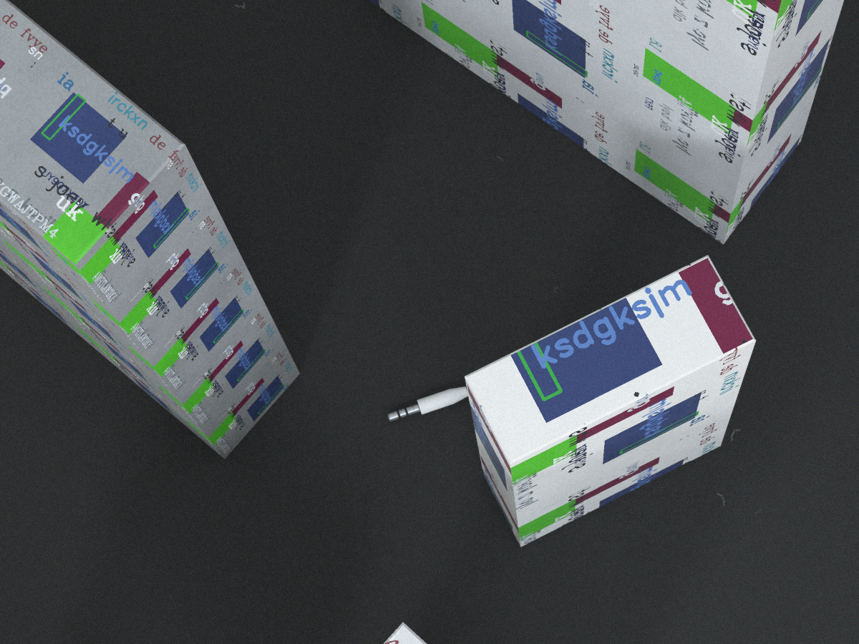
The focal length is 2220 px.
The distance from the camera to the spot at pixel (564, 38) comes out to 86.4 cm.
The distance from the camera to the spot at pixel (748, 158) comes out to 85.6 cm.
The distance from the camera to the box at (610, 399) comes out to 75.6 cm.
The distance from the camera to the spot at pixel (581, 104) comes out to 92.1 cm.
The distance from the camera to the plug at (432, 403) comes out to 94.0 cm.
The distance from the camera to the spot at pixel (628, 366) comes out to 75.9 cm.
